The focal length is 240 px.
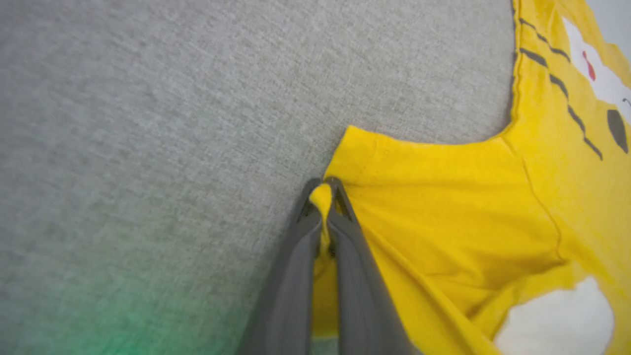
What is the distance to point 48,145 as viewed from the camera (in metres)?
0.059

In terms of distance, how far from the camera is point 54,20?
0.060 metres
